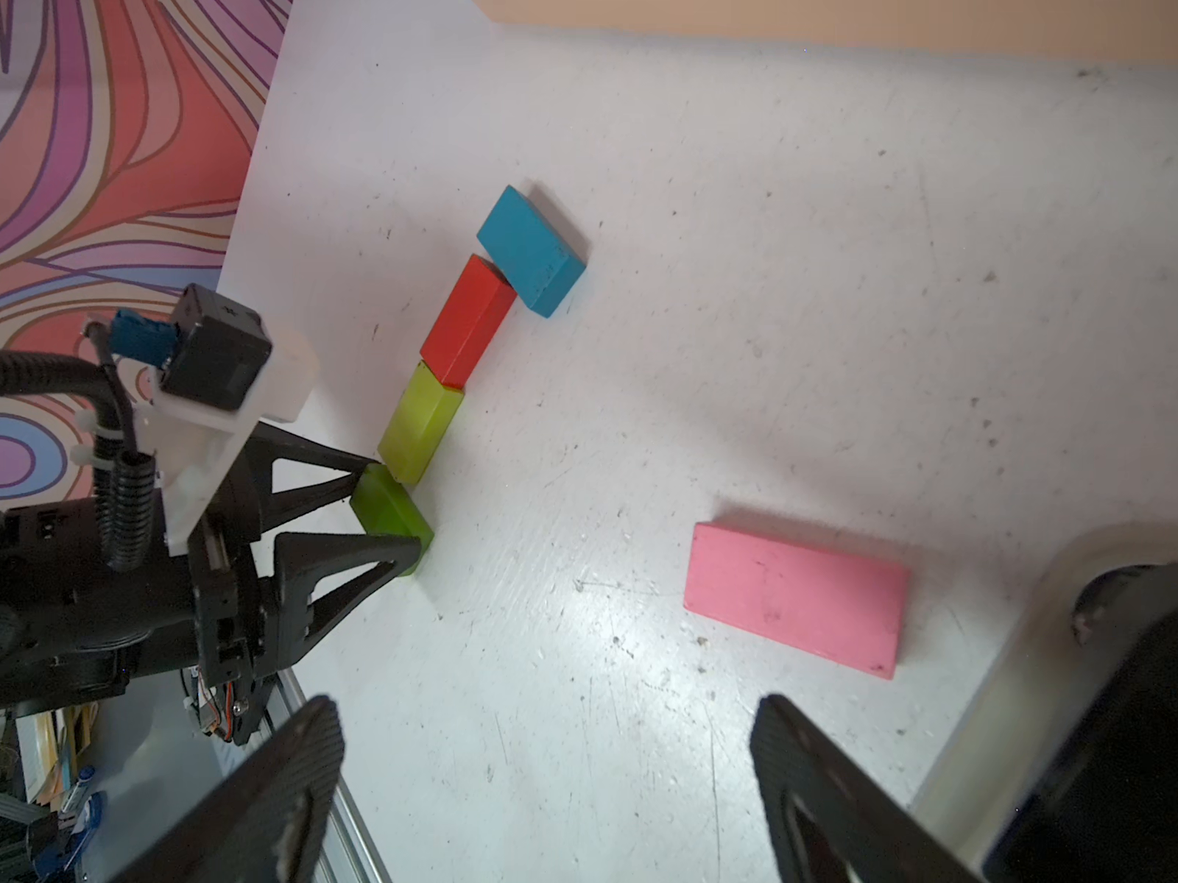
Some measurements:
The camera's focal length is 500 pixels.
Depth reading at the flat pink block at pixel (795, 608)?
Looks like 15.2 cm.
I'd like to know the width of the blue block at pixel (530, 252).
Best guess: 3.3 cm.
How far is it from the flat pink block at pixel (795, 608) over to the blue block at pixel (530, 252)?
About 17.8 cm apart.
